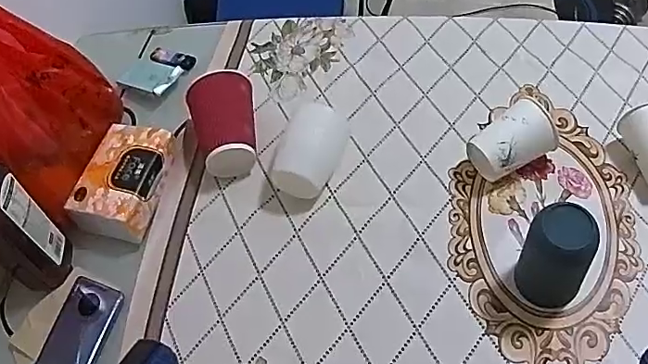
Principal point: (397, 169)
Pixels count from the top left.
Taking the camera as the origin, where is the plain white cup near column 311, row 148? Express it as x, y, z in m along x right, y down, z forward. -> -0.103, -0.033, 0.613
